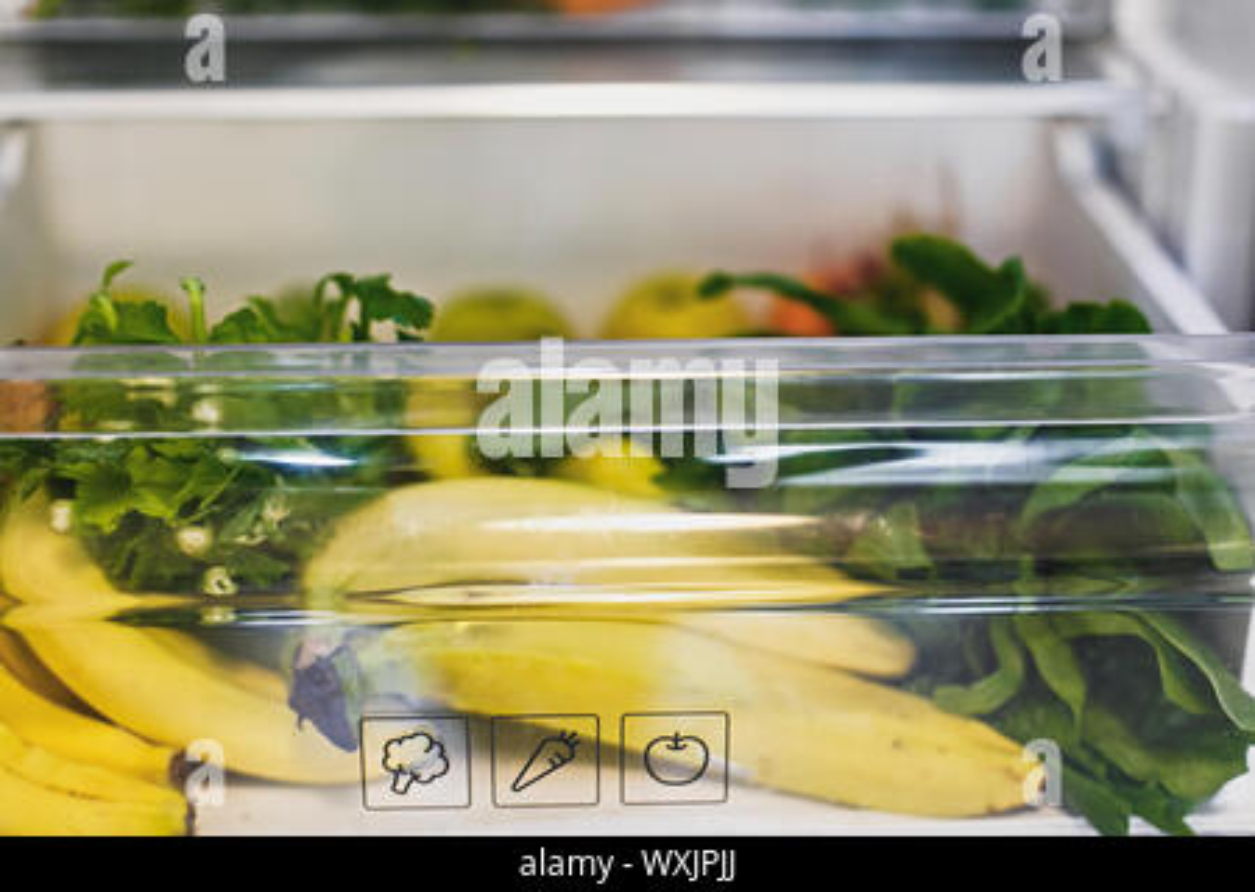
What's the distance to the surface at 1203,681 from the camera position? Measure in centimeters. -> around 63.8 cm
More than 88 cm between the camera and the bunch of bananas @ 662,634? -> no
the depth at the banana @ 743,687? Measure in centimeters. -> around 63.6 cm
